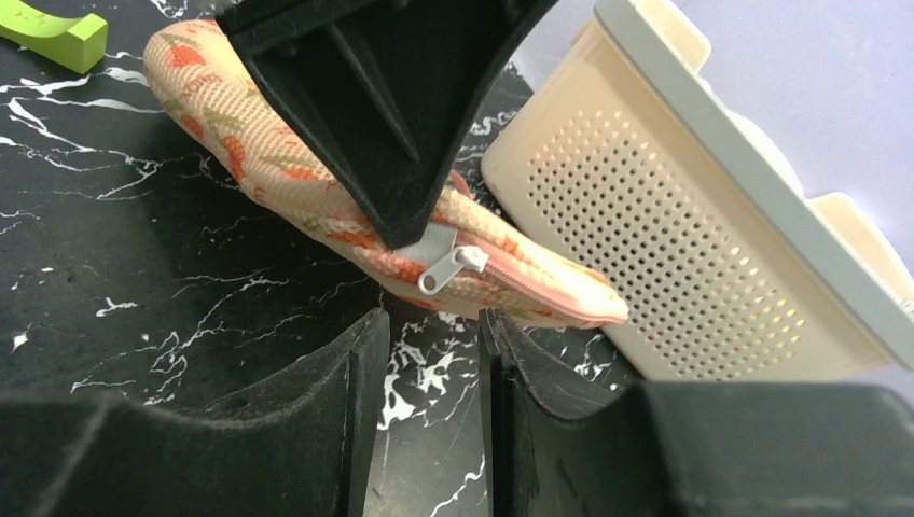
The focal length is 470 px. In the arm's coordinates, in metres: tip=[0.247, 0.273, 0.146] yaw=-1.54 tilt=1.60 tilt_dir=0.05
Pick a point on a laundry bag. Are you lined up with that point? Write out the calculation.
Laundry bag: at (275, 173)
Spot straight below the gripper: (290, 445)
Offset right in the picture ~ -0.057 m
Offset up in the picture ~ 0.062 m
Picture right, in the arm's axes = (cos(yaw), sin(yaw)) = (cos(-1.54), sin(-1.54)) = (0.031, -1.000)
Picture up, in the arm's axes = (-sin(yaw), cos(yaw)) = (1.000, 0.031)
Move = offset right * picture right + offset up * picture up = -0.057 * (0.031, -1.000) + 0.062 * (1.000, 0.031) = (0.060, 0.059) m
Goal = tip + move = (0.247, 0.273) + (0.060, 0.059) = (0.307, 0.332) m
Distance to move = sqrt(0.060**2 + 0.059**2) = 0.084 m
Lined up (within 0.02 m)? 0.084 >= 0.02, so no
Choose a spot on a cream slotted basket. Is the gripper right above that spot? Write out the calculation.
Cream slotted basket: at (668, 238)
Spot straight below the gripper: (290, 445)
Offset right in the picture ~ 0.219 m
Offset up in the picture ~ 0.164 m
Picture right, in the arm's axes = (cos(yaw), sin(yaw)) = (cos(-1.54), sin(-1.54)) = (0.031, -1.000)
Picture up, in the arm's axes = (-sin(yaw), cos(yaw)) = (1.000, 0.031)
Move = offset right * picture right + offset up * picture up = 0.219 * (0.031, -1.000) + 0.164 * (1.000, 0.031) = (0.171, -0.214) m
Goal = tip + move = (0.247, 0.273) + (0.171, -0.214) = (0.418, 0.059) m
Distance to move = sqrt(0.171**2 + (-0.214)**2) = 0.274 m
Lined up (within 0.02 m)? 0.274 >= 0.02, so no
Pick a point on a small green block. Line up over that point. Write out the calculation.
Small green block: at (55, 32)
Spot straight below the gripper: (290, 445)
Offset right in the picture ~ -0.181 m
Offset up in the picture ~ 0.178 m
Picture right, in the arm's axes = (cos(yaw), sin(yaw)) = (cos(-1.54), sin(-1.54)) = (0.031, -1.000)
Picture up, in the arm's axes = (-sin(yaw), cos(yaw)) = (1.000, 0.031)
Move = offset right * picture right + offset up * picture up = -0.181 * (0.031, -1.000) + 0.178 * (1.000, 0.031) = (0.172, 0.187) m
Goal = tip + move = (0.247, 0.273) + (0.172, 0.187) = (0.419, 0.460) m
Distance to move = sqrt(0.172**2 + 0.187**2) = 0.254 m
Lined up before moving (within 0.02 m)? 0.254 >= 0.02, so no
